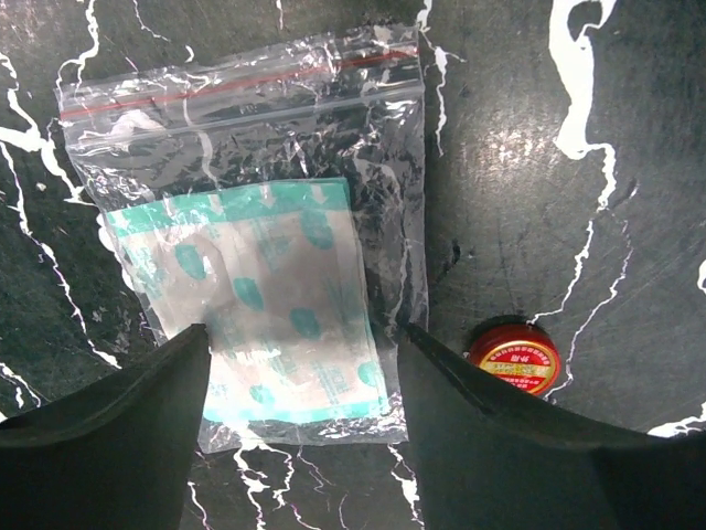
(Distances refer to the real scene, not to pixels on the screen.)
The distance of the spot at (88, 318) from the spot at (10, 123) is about 66 mm.
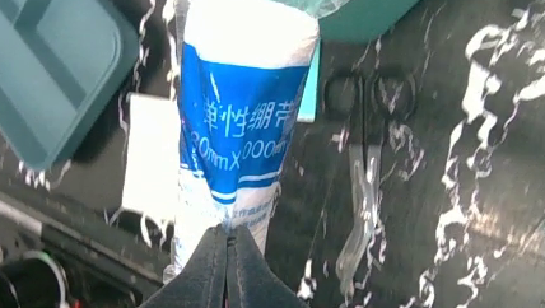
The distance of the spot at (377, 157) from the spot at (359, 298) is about 94 mm.
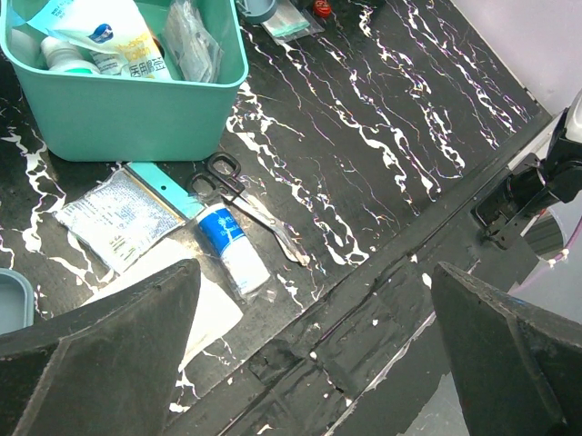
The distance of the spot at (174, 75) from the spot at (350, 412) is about 384 mm.
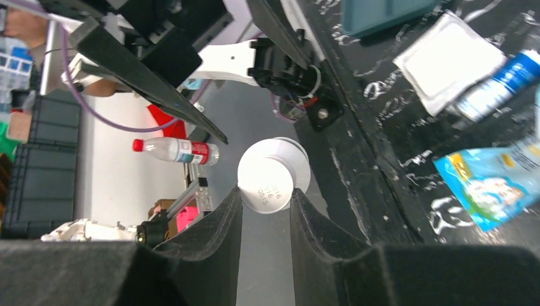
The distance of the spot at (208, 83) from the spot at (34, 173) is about 1705 mm.
